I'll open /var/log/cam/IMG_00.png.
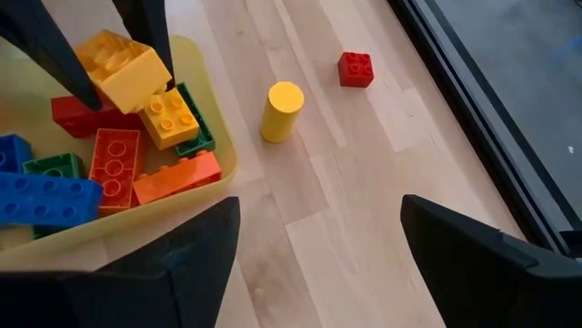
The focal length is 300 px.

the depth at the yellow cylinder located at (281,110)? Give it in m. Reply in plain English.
The camera is separated from the yellow cylinder located at (281,110) by 0.234 m.
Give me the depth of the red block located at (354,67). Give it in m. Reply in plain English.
Looking through the camera, the red block located at (354,67) is about 0.316 m away.
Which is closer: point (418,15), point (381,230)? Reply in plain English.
Of point (418,15) and point (381,230), the camera is closer to point (381,230).
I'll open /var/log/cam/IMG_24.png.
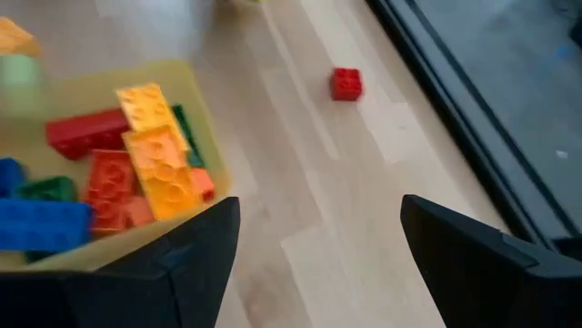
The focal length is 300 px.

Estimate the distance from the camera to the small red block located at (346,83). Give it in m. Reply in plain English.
The z-distance from the camera to the small red block located at (346,83) is 0.324 m.
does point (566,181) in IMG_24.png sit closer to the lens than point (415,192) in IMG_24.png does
No
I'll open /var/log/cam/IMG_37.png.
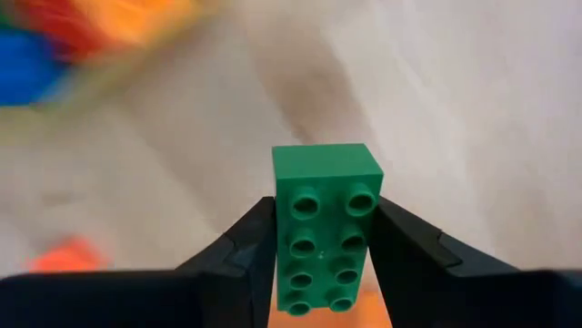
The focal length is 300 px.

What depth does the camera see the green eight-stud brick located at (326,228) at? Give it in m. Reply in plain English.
From where the picture was taken, the green eight-stud brick located at (326,228) is about 0.097 m away.
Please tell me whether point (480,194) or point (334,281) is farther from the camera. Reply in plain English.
Of point (480,194) and point (334,281), the one farther from the camera is point (480,194).
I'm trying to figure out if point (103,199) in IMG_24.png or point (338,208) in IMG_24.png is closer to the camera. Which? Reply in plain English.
Of point (103,199) in IMG_24.png and point (338,208) in IMG_24.png, the shallower in depth is point (103,199) in IMG_24.png.
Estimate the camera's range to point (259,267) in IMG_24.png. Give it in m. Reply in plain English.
Measured from the camera, point (259,267) in IMG_24.png is 0.253 m away.
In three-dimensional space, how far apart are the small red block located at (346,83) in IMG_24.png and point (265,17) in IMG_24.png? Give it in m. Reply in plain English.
Point (265,17) in IMG_24.png lies at a distance from the small red block located at (346,83) in IMG_24.png of about 0.136 m.
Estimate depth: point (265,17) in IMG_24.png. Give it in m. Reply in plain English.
Point (265,17) in IMG_24.png sits 0.363 m from the camera.
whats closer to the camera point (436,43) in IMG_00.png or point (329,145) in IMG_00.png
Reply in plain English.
Measured from the camera, the closer of point (436,43) in IMG_00.png and point (329,145) in IMG_00.png is point (329,145) in IMG_00.png.
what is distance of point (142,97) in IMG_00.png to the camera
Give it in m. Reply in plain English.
The estimated depth of point (142,97) in IMG_00.png from the camera is 0.152 m.
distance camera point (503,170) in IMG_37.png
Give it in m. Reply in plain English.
From the lens, point (503,170) in IMG_37.png is about 0.211 m away.
